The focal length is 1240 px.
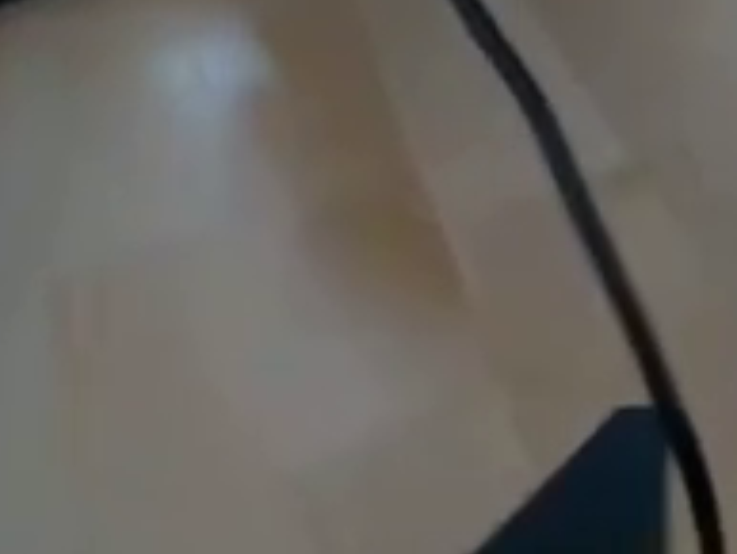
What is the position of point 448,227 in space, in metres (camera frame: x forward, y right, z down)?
(0.265, 0.018, -0.010)

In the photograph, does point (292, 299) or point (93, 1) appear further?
point (93, 1)

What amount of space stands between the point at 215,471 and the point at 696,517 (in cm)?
8.9

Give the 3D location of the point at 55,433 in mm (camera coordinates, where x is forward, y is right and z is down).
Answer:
(254, -57, 30)

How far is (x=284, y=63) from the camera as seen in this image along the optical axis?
35.1 cm

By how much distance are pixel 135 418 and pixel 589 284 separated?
0.293ft

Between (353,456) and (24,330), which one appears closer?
(353,456)

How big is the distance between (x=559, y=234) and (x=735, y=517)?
0.274ft

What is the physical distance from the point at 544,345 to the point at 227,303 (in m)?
0.074

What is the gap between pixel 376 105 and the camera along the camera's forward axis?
1.034 feet

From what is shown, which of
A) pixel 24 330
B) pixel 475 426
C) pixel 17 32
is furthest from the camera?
pixel 17 32

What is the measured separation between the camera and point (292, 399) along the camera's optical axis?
0.781ft

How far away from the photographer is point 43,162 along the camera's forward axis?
34.7 cm

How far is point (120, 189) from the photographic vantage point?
0.323 metres

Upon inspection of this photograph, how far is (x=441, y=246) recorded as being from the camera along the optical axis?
0.851 ft

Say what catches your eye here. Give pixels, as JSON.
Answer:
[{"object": "wire", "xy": [540, 127]}]

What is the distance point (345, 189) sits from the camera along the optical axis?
28.9cm

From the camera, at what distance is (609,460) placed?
91 mm
